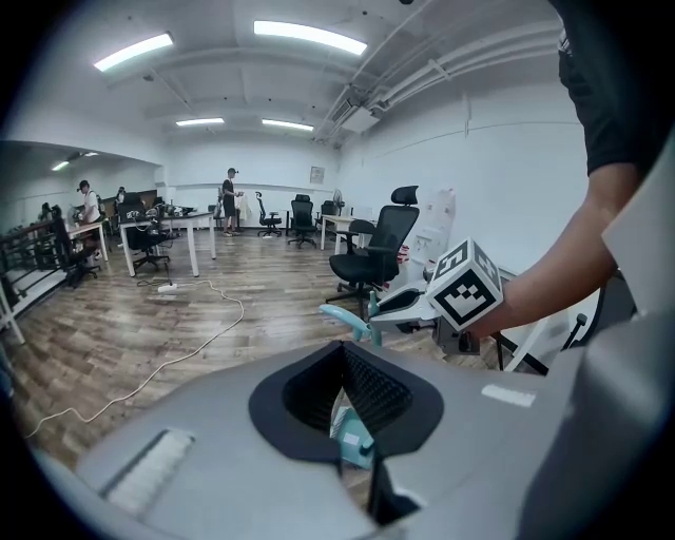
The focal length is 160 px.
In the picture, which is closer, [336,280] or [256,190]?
[336,280]

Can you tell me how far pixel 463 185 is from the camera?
1.45 meters

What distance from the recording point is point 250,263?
2295 millimetres

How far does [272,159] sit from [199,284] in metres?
4.46

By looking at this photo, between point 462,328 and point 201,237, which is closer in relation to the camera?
point 462,328

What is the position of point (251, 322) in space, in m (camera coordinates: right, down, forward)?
(-0.716, 0.442, 1.177)

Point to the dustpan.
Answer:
(353, 438)

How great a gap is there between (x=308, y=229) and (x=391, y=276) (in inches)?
98.65

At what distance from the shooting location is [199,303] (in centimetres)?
122.9

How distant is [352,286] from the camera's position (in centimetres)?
171.2

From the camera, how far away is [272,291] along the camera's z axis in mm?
1663

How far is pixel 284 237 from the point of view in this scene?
418.6cm

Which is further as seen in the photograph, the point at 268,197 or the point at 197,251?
the point at 268,197

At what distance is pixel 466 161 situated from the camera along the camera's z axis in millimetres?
1343

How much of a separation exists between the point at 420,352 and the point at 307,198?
12.028 feet

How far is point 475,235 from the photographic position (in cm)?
140.8

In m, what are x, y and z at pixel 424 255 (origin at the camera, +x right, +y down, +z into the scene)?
(1.020, -0.154, 1.747)

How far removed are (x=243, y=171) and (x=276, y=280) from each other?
14.163 ft
